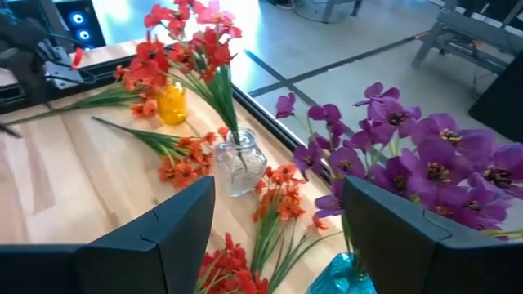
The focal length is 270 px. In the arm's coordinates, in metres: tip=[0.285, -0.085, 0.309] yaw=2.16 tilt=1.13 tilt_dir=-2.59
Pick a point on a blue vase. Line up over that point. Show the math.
Blue vase: at (338, 281)
Going straight down, the gripper lands: below the image
Gap right in the image ≈ 0.092 m
Gap up in the image ≈ 0.031 m
Image right, in the arm's axes = (cos(yaw), sin(yaw)) = (cos(2.16), sin(2.16)) = (-0.556, 0.831)
Image up, in the arm's axes = (-sin(yaw), cos(yaw)) = (-0.831, -0.556)
Move = gap right · image right + gap up · image up = 0.092 · (-0.556, 0.831) + 0.031 · (-0.831, -0.556) = (-0.077, 0.059) m
Goal = tip + move = (0.285, -0.085) + (-0.077, 0.059) = (0.208, -0.026) m
Length of the move = √((-0.077)² + 0.059²) = 0.097 m
Lined up before the move (within 0.02 m)? 0.097 ≥ 0.02, so no
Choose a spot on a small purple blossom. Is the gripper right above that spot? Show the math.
Small purple blossom: at (286, 100)
Going straight down, the gripper lands: below the image
Gap right in the image ≈ 0.020 m
Gap up in the image ≈ 0.154 m
Image right, in the arm's axes = (cos(yaw), sin(yaw)) = (cos(2.16), sin(2.16)) = (-0.556, 0.831)
Image up, in the arm's axes = (-sin(yaw), cos(yaw)) = (-0.831, -0.556)
Move = gap right · image right + gap up · image up = 0.020 · (-0.556, 0.831) + 0.154 · (-0.831, -0.556) = (-0.139, -0.069) m
Goal = tip + move = (0.285, -0.085) + (-0.139, -0.069) = (0.146, -0.154) m
Length of the move = √((-0.139)² + (-0.069)²) = 0.155 m
Lined up (within 0.02 m)? 0.155 ≥ 0.02, so no
